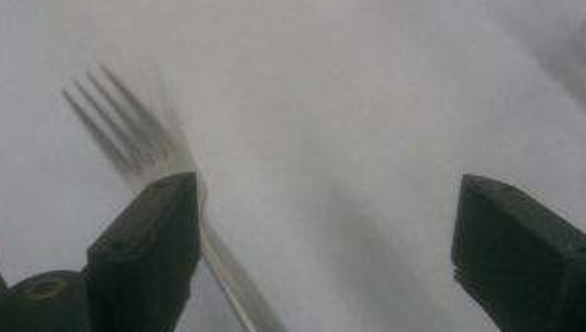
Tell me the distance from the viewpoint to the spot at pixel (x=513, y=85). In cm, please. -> approx. 16 cm
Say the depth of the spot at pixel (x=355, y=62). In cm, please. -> approx. 17 cm
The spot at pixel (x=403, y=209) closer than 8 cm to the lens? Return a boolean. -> false
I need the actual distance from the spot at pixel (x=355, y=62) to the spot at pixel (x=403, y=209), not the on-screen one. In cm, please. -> approx. 6 cm
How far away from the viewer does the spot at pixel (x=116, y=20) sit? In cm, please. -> approx. 18 cm
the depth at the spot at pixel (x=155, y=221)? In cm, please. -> approx. 8 cm
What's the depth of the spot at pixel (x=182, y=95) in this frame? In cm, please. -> approx. 17 cm
